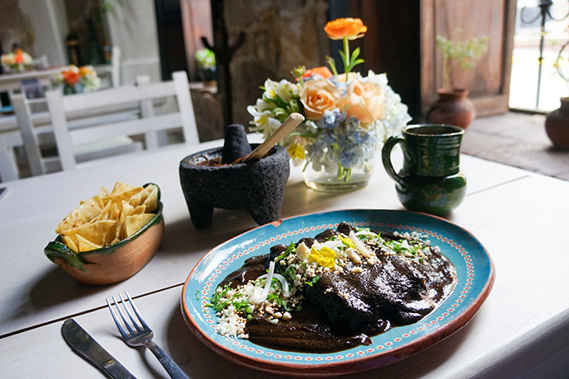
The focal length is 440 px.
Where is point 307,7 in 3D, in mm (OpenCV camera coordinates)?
(94, -760, 1814)

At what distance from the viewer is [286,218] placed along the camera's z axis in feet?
2.56

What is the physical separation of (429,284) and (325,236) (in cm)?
16

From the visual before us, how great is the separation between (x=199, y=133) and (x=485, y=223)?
292 centimetres

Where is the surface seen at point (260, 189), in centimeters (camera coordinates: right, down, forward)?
(-4, 0, 78)

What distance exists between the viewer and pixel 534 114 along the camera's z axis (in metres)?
1.63

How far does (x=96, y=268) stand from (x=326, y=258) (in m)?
0.35

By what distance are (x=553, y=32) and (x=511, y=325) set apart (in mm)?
1233

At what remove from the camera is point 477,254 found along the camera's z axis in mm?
625

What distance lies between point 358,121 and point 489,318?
0.47m

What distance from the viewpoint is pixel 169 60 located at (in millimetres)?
4012

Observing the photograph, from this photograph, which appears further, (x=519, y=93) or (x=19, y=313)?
(x=519, y=93)

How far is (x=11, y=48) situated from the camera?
6.45m

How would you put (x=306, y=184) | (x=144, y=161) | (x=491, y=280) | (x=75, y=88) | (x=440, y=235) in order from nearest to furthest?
(x=491, y=280) < (x=440, y=235) < (x=306, y=184) < (x=144, y=161) < (x=75, y=88)

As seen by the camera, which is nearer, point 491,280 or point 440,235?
point 491,280

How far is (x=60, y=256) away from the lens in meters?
0.64

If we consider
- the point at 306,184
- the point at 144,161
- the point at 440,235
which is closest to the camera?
the point at 440,235

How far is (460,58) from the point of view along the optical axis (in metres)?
1.58

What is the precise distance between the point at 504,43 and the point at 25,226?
1.64 metres

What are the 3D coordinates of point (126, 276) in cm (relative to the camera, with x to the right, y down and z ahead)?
(-25, 14, 70)

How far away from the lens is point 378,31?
1609mm

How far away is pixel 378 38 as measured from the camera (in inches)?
63.6

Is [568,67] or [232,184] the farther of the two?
[568,67]
